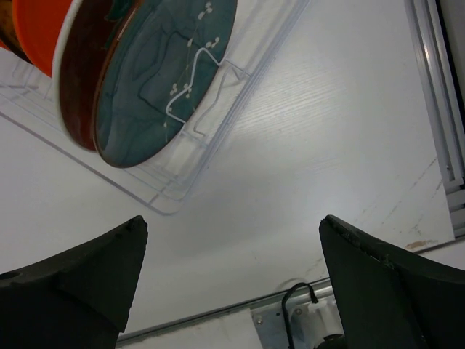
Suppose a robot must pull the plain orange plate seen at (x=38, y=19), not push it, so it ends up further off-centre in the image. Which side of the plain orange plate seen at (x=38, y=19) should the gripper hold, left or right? left
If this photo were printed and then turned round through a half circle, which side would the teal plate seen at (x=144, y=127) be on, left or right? right
